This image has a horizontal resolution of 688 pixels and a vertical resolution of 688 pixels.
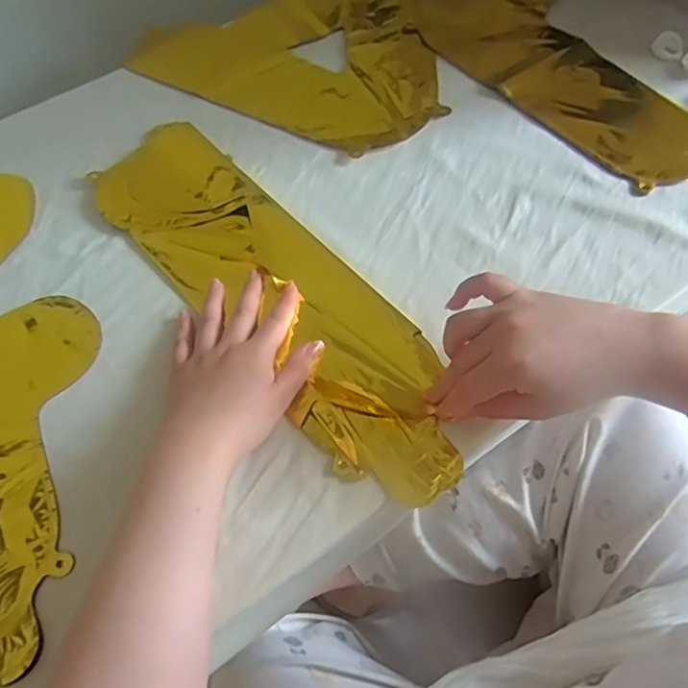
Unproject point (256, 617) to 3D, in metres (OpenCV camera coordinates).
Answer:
(-0.090, 0.280, 0.566)

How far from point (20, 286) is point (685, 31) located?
2.392 feet

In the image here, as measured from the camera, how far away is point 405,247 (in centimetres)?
49.2

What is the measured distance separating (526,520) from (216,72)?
0.59 metres

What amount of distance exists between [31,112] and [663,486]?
2.458ft

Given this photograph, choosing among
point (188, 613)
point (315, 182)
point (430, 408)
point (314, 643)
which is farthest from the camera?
point (314, 643)

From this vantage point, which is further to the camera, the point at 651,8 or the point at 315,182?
the point at 651,8

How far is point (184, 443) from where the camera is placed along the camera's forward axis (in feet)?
1.18

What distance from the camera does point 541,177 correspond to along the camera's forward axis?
20.49 inches

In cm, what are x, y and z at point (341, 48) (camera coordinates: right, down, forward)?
(-0.3, -33.3, 62.2)

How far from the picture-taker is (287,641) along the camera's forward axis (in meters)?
0.57

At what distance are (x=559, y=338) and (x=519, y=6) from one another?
1.630 feet

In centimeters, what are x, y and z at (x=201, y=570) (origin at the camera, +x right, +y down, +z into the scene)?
(-8.6, 13.6, 33.2)

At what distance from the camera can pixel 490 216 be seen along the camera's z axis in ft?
1.64

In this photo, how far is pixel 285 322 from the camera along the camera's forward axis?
441 millimetres

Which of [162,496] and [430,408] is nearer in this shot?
[162,496]

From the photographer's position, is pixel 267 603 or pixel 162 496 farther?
pixel 267 603

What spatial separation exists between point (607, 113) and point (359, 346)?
366 mm

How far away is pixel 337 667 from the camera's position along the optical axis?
1.830 feet

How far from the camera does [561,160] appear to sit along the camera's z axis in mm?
525

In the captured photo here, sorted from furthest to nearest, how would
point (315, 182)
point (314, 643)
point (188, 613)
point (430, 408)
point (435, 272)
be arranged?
point (314, 643) → point (315, 182) → point (435, 272) → point (430, 408) → point (188, 613)

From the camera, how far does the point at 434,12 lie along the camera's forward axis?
0.64 metres

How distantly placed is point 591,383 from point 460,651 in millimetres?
674
